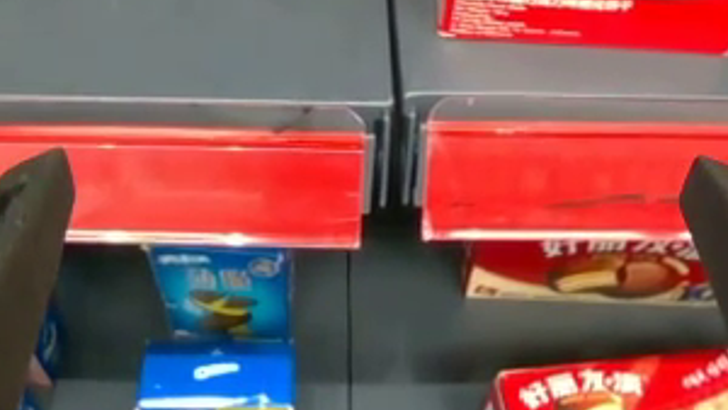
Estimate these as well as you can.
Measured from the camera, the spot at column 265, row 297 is 58.2 cm away.
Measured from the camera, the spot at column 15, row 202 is 10.5 cm away.
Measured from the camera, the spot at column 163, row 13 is 27.5 cm away.
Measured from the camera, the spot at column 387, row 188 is 25.9 cm away.
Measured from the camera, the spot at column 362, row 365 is 63.1 cm away.
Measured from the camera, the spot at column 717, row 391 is 51.2 cm away.
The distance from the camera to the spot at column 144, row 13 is 27.4 cm.
